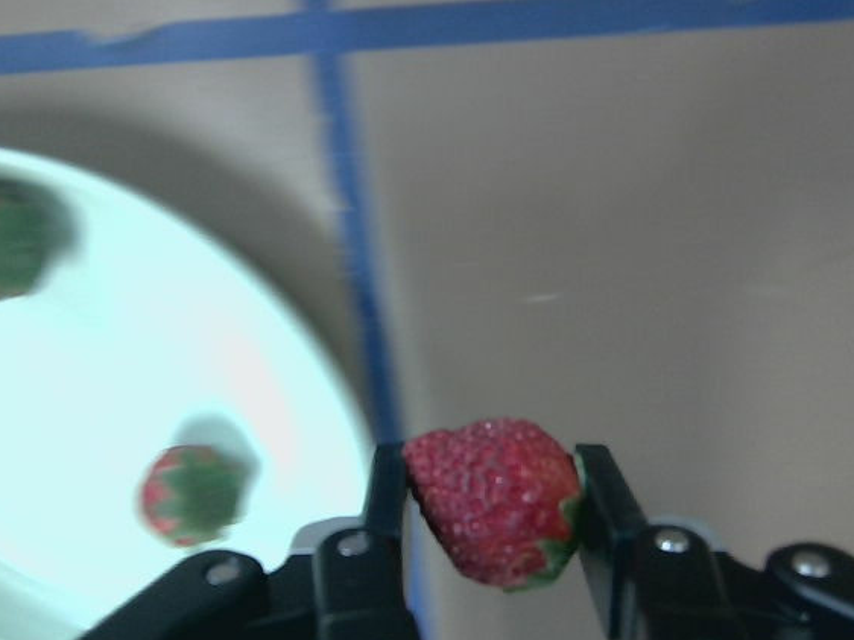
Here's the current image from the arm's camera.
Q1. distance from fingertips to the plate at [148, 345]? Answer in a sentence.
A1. Measured at the fingertips, my distance to the plate is 11.8 centimeters.

